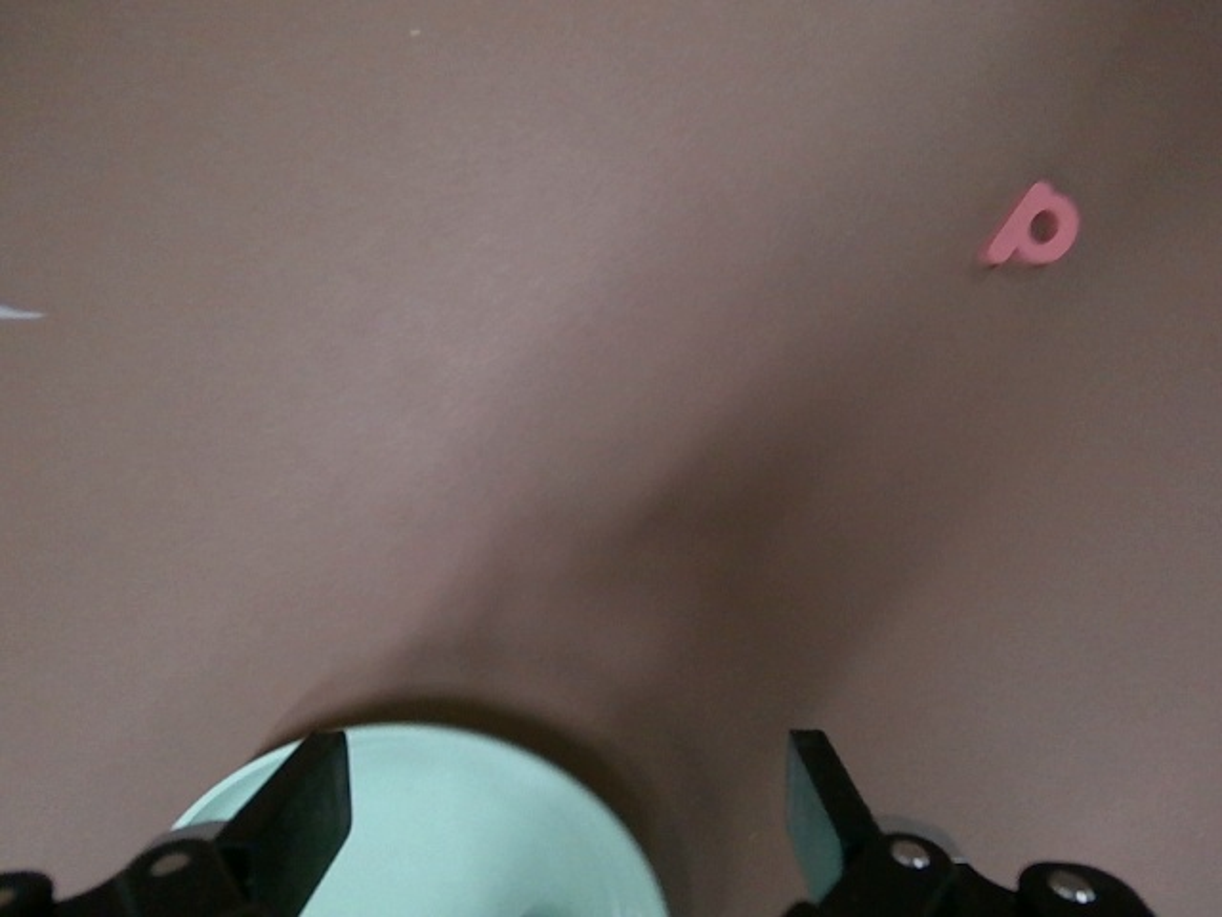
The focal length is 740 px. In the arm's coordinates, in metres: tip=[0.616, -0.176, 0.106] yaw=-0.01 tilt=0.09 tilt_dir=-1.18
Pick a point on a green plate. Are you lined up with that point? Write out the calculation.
Green plate: at (449, 831)
Going straight down, the gripper lands at: (578, 584)
Offset right in the picture ≈ -0.052 m
Offset up in the picture ≈ -0.094 m
Picture right, in the arm's axes = (cos(yaw), sin(yaw)) = (cos(-0.01), sin(-0.01)) = (1.000, -0.010)
Picture up, in the arm's axes = (-sin(yaw), cos(yaw)) = (0.010, 1.000)
Move = offset right × picture right + offset up × picture up = -0.052 × (1.000, -0.010) + (-0.094) × (0.010, 1.000) = (-0.053, -0.093) m
New position = tip + move = (0.616, -0.176) + (-0.053, -0.093) = (0.563, -0.269) m
Length of the move = √((-0.053)² + (-0.093)²) = 0.107 m
Lined up (within 0.02 m)? 0.107 ≥ 0.02, so no
